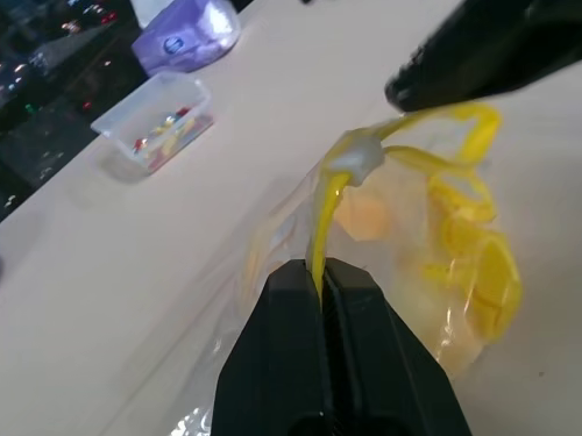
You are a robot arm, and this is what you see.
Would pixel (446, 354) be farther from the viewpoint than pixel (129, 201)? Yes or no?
no

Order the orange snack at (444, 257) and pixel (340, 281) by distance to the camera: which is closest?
pixel (340, 281)

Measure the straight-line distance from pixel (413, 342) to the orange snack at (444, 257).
about 99 millimetres

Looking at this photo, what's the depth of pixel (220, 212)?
about 325 millimetres

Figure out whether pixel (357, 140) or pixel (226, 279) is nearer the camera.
pixel (357, 140)

